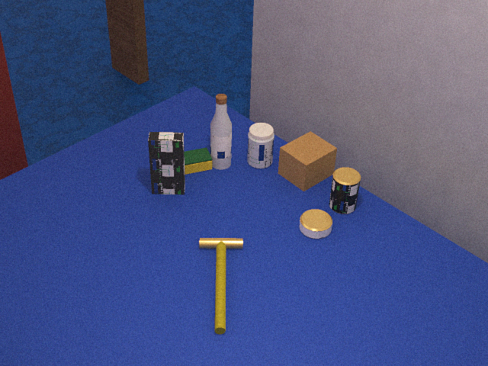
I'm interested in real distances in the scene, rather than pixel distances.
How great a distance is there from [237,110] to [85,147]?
171.5 centimetres

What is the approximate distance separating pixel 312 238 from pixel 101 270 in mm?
542

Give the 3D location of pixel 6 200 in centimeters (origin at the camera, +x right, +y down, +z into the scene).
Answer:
(-64.7, 4.7, 200.5)

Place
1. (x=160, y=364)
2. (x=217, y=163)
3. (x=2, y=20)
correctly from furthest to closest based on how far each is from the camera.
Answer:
(x=2, y=20) → (x=217, y=163) → (x=160, y=364)

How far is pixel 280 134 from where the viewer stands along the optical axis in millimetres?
2713

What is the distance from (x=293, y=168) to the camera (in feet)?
6.739

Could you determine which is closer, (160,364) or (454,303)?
(160,364)

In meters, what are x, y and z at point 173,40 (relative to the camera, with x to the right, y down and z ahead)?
(-0.419, -0.844, 4.372)

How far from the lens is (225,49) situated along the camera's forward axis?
4304 mm

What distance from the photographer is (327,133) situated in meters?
2.521

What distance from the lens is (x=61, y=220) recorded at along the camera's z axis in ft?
6.392

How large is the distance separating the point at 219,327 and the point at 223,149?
60.0cm

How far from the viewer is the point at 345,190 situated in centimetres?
193.8

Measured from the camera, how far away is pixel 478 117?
204.0 cm

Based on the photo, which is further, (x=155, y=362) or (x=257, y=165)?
(x=257, y=165)

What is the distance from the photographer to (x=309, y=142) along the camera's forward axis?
2.085 metres

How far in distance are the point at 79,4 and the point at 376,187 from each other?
292.8 cm
